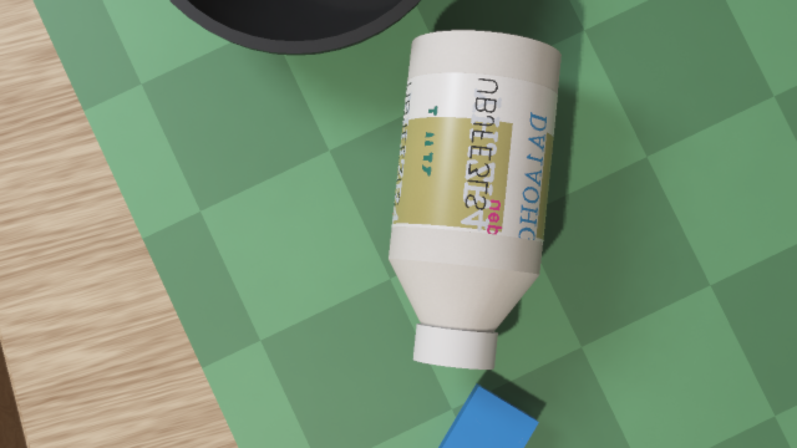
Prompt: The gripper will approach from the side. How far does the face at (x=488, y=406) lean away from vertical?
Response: 90 degrees

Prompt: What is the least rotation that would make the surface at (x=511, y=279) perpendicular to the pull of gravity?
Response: 48 degrees

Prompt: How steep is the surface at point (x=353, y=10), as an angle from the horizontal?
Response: 47 degrees

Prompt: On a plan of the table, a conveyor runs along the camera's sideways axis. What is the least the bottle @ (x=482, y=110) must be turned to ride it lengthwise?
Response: 84 degrees

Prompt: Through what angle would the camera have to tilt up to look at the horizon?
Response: 87 degrees

